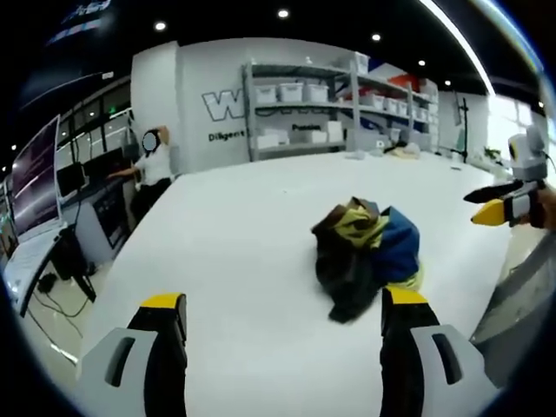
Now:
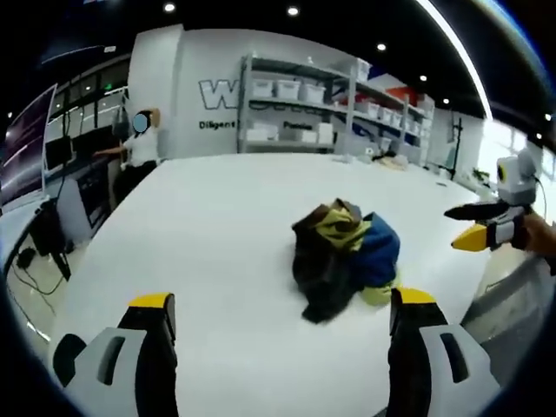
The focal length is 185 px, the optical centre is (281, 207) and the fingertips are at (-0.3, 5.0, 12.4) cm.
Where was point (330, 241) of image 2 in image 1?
[350, 241]
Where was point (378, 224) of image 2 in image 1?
[396, 218]
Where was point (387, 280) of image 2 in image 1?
[409, 273]
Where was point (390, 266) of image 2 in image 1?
[412, 259]
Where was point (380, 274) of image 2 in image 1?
[402, 268]
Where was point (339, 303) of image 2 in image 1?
[363, 301]
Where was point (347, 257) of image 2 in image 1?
[369, 254]
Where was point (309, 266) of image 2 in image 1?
[332, 267]
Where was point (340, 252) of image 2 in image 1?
[361, 250]
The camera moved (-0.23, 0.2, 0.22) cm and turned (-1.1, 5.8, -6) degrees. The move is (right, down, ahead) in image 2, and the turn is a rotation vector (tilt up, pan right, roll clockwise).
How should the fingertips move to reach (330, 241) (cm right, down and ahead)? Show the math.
Same point in image 1: (350, 241)
Lens distortion: small
Without the rotation = (350, 241) rotated by (1.1, -5.8, 6) degrees = (326, 242)
Shift in x = 326 - 330 = -4 px, too small to triangulate
Depth by eye: about 25.2 cm
Right of the camera: about 6.9 cm
Down from the camera: about 4.8 cm
Offset = (right, down, depth) - fingertips = (6.9, 4.8, 25.2) - (-0.3, 5.0, 12.4) = (7.2, -0.2, 12.8) cm
Would the fingertips close on that exact spot? no
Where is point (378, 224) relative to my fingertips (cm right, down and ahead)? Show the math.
Same point in image 1: (396, 218)
Lens distortion: too large to triangulate
Depth by eye: about 25.9 cm
Right of the camera: about 15.0 cm
Down from the camera: about 2.6 cm
Offset = (right, down, depth) - fingertips = (15.0, 2.6, 25.9) - (-0.3, 5.0, 12.4) = (15.3, -2.4, 13.5) cm
Would the fingertips close on that exact spot? no
